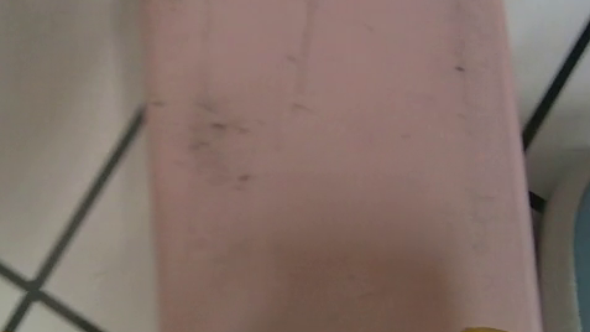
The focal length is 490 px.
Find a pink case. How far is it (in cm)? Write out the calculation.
Location: (339, 197)
Opposite edges: (153, 211), (525, 187)
Size in the image = √((525 - 153)² + (211 - 187)²) = 373 px
Actual size ≈ 9.7 cm
Distance = focal length · actual size / size in the image = 490 · 9.7 / 373 = 12.7 cm
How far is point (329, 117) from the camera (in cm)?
12.7
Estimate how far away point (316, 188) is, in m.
0.126
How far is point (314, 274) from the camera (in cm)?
12.5
